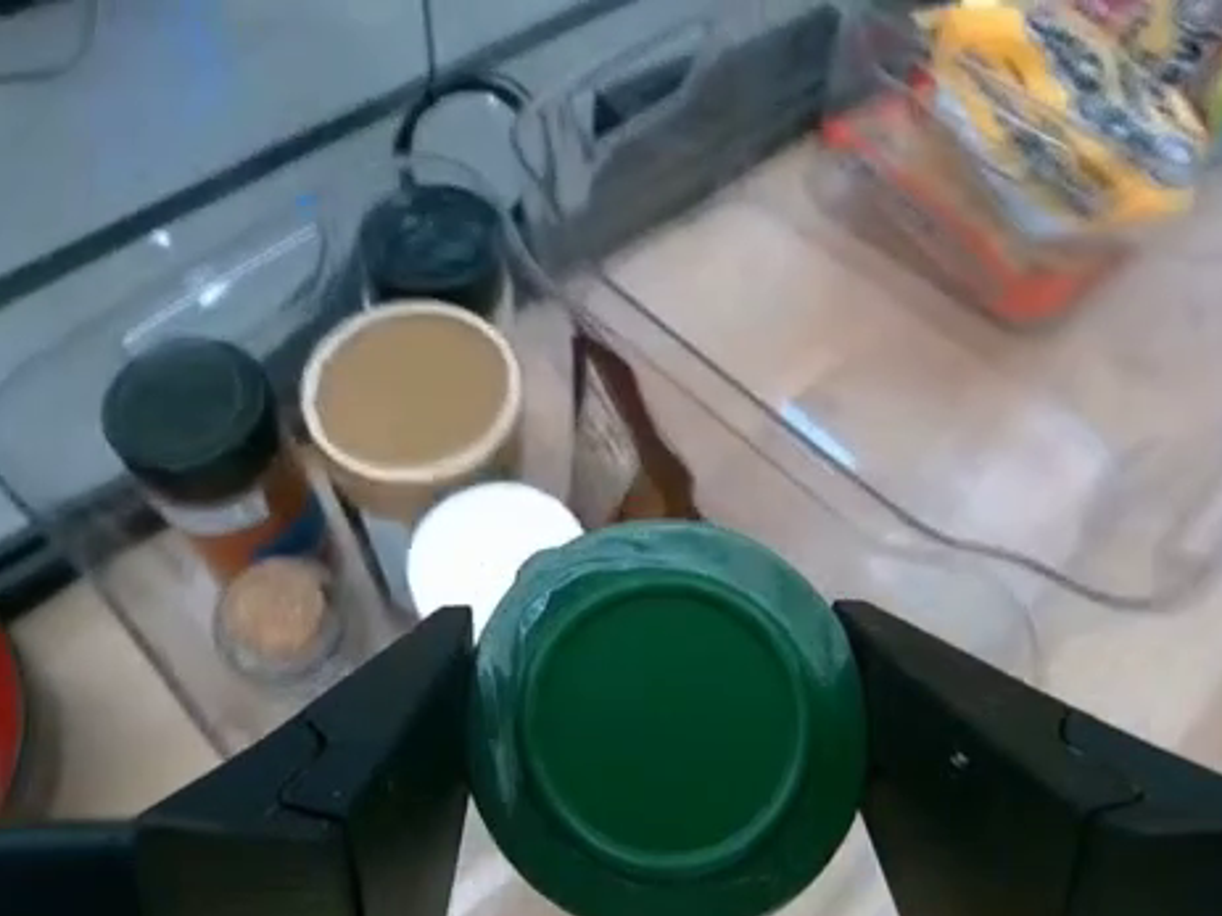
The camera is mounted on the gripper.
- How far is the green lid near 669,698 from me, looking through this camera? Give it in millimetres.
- Approximately 87 millimetres
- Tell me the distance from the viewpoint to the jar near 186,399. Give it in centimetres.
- Approximately 22.7 centimetres
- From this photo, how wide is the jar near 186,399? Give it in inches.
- Approximately 1.5 inches
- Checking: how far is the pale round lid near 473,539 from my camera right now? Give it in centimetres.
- Approximately 21.8 centimetres
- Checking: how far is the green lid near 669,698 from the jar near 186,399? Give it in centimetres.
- Approximately 18.4 centimetres
